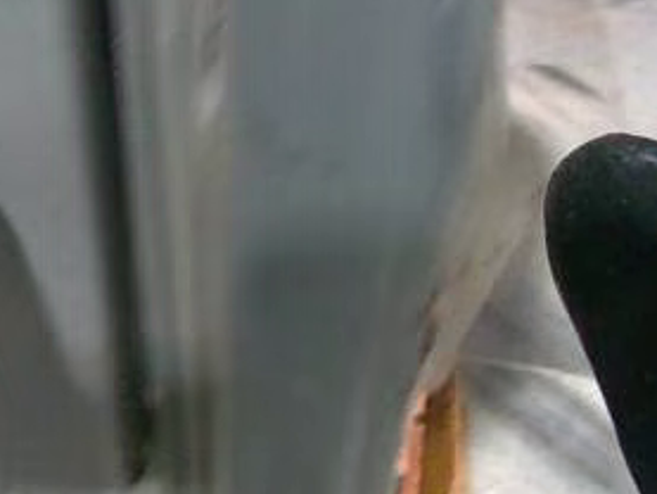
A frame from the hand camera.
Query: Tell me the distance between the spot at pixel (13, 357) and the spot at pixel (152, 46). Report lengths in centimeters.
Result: Approximately 4.9 cm.
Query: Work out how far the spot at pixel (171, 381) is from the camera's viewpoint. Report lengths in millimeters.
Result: Approximately 143 mm.
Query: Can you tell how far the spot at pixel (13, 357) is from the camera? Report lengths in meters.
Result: Approximately 0.124 m.
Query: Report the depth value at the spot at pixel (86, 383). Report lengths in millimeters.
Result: Approximately 128 mm.
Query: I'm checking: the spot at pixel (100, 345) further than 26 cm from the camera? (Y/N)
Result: N.
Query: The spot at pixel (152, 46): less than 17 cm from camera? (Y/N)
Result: Y.
